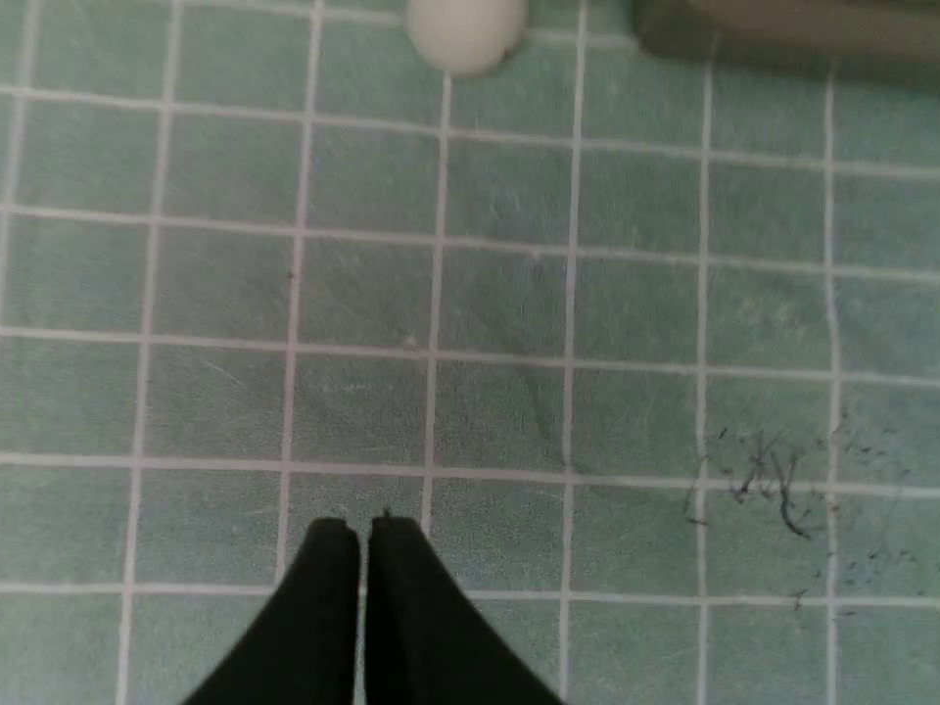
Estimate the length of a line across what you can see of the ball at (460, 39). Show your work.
True span ~ 3.8 cm
Edges: (410, 39), (523, 39)
Apparent span = 523 - 410 = 113 px
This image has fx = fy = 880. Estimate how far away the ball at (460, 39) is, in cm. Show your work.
Depth = focal length * true span / apparent span = 880 * 3.8 / 113 = 29.6 cm
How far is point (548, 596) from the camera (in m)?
0.297
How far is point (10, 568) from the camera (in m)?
0.274
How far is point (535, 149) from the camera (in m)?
0.313
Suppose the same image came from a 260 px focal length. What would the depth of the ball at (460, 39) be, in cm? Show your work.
Depth = focal length * true span / apparent span = 260 * 3.8 / 113 = 8.7 cm
